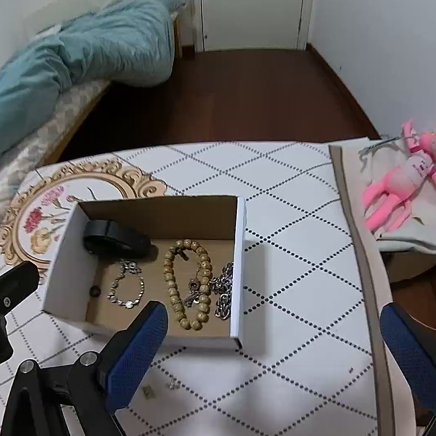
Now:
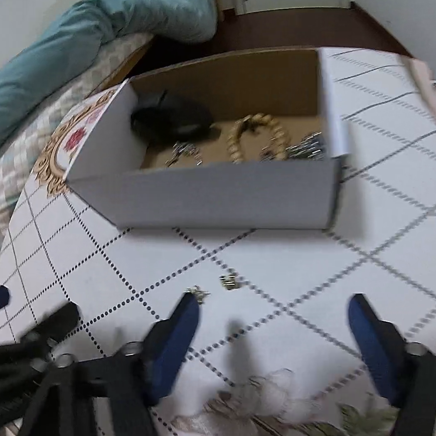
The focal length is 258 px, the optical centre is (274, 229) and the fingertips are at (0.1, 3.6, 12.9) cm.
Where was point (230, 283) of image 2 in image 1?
[171, 386]
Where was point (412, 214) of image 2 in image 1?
[309, 334]
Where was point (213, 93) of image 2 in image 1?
[150, 220]
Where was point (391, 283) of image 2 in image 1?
[287, 388]
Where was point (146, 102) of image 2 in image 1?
[95, 227]
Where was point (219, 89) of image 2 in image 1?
[154, 220]
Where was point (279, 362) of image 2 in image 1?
out of view
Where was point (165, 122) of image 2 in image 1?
[112, 245]
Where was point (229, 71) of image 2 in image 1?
[163, 207]
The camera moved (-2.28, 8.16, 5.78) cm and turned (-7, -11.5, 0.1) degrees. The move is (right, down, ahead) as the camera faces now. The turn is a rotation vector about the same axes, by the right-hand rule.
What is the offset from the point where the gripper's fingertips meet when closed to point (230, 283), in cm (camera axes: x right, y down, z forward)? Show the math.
In image 1: (171, 386)
Lens distortion: too large to triangulate
Depth ≈ 16.3 cm
Right of the camera = (x - centre x) · depth / focal length = (230 - 274) · 16.3 / 258 = -2.8 cm
Down from the camera = (y - centre y) · depth / focal length = (283 - 229) · 16.3 / 258 = 3.4 cm
Offset = (right, down, depth) - fingertips = (-2.8, 3.4, 16.3) - (0.1, 3.6, 12.9) = (-2.9, -0.2, 3.4) cm
If I closed now, would that point be between the fingertips? no
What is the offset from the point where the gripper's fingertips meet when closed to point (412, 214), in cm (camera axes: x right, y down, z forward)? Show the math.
In image 1: (309, 334)
Lens distortion: too large to triangulate
Depth ≈ 16.8 cm
Right of the camera ≈ 10.1 cm
Down from the camera ≈ -1.1 cm
Offset = (right, down, depth) - fingertips = (10.1, -1.1, 16.8) - (0.1, 3.6, 12.9) = (10.0, -4.7, 3.9) cm
If I closed now, would that point be between the fingertips? no
